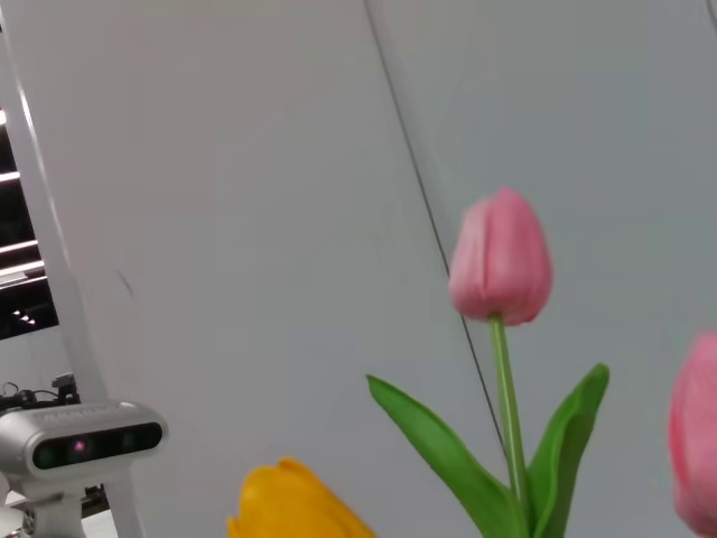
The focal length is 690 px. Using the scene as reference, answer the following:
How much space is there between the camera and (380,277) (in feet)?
2.45

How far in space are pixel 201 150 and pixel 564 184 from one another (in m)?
0.40

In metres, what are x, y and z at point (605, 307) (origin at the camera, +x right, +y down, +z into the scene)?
(0.288, 0.049, 0.760)

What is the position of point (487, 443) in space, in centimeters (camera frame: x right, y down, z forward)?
(16.0, 19.6, 75.9)

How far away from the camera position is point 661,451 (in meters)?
0.73

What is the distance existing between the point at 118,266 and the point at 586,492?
0.55 metres

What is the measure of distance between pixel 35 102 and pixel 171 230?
17.4 cm

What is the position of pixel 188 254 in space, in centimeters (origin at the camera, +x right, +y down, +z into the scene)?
(-15.0, -0.8, 68.9)

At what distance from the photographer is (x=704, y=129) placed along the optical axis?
763 millimetres

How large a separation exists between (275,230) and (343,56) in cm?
21.1

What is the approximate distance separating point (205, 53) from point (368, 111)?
182 millimetres

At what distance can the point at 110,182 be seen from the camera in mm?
675

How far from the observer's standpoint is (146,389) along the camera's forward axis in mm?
657

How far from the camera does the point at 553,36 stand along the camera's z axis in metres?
0.80

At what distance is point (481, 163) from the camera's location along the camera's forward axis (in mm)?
779

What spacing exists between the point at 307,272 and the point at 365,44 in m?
0.27

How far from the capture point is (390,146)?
0.77m

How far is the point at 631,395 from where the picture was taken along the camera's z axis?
2.458 feet
